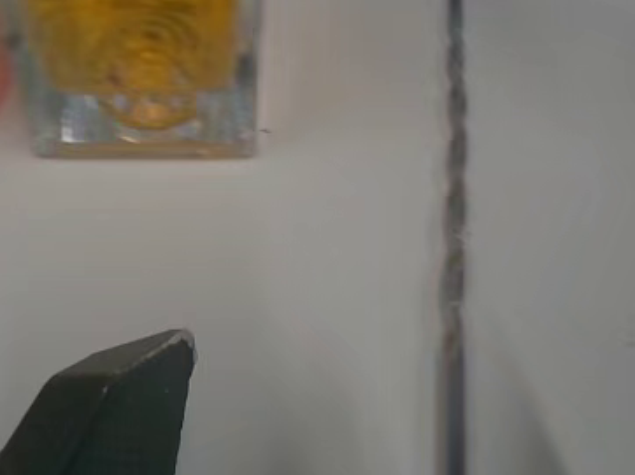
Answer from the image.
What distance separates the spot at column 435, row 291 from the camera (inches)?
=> Roughly 5.9 inches
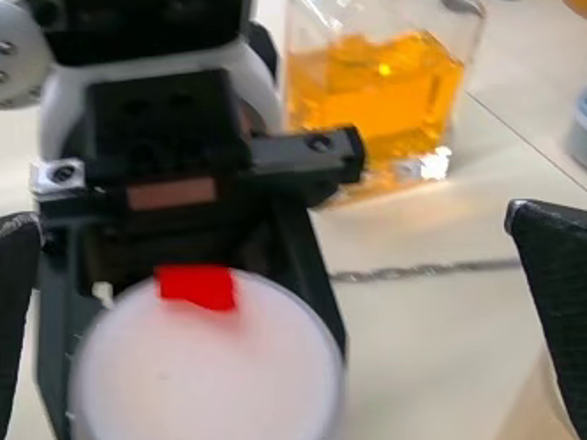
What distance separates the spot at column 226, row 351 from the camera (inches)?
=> Roughly 3.9 inches
